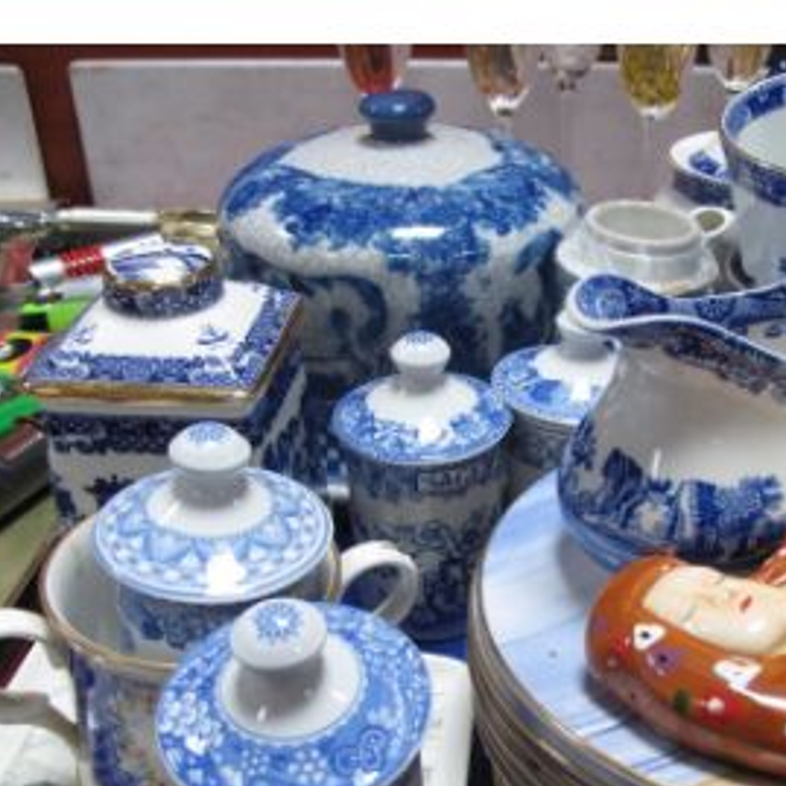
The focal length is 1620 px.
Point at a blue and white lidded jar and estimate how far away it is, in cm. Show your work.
Location: (404, 238)
Opposite edges: (223, 229), (556, 243)
Span in pixels = sqrt((556 - 223)**2 + (243 - 229)**2) = 333 px
True span ~ 14.5 cm
Depth = focal length * true span / span in pixels = 1620 * 14.5 / 333 = 70.5 cm
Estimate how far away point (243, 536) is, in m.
0.543
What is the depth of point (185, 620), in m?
0.534
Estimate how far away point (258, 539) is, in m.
0.544
